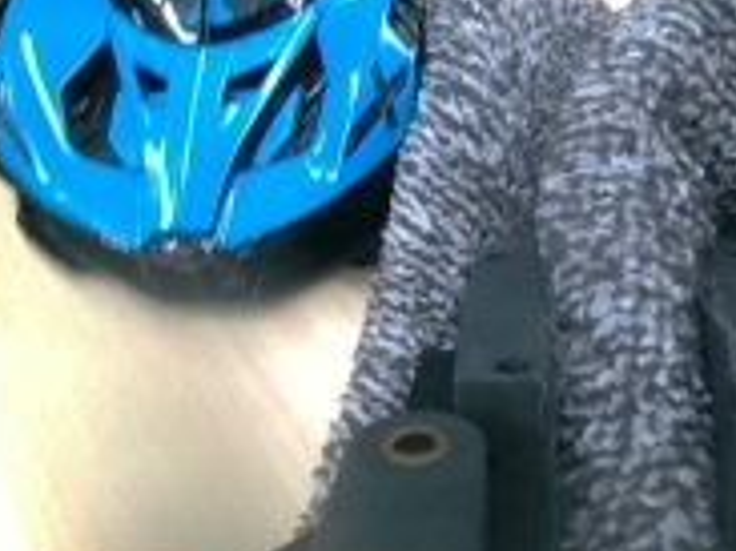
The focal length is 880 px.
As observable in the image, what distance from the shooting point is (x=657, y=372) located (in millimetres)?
77

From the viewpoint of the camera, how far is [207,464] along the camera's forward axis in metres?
0.13

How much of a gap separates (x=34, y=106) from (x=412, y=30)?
56 millimetres

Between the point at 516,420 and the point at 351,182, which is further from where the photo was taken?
the point at 351,182

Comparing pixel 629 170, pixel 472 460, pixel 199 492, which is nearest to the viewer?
pixel 472 460

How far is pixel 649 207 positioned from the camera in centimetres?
8.4

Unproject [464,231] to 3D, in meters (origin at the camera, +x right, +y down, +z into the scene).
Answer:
(0.011, -0.005, 0.100)

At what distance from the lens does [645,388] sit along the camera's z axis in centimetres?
7.6

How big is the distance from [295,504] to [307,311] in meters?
0.03

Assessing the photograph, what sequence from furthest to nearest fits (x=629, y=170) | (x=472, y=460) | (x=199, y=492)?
(x=199, y=492)
(x=629, y=170)
(x=472, y=460)

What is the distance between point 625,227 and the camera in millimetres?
83

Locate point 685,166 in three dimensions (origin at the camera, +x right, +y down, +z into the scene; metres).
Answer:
(0.033, -0.011, 0.087)

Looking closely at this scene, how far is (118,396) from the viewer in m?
0.14

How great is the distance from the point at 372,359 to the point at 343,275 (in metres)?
0.04

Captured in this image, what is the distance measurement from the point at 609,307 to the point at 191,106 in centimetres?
7.7

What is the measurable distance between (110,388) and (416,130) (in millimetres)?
62

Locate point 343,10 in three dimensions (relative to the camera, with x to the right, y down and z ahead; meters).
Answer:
(-0.003, -0.040, 0.133)

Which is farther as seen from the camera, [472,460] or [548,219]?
[548,219]

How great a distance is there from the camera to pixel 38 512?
0.13 meters

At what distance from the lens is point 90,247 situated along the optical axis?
5.43 inches

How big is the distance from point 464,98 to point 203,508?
65 mm

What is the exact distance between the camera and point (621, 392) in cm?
7.7

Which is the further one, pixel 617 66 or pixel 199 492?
pixel 199 492
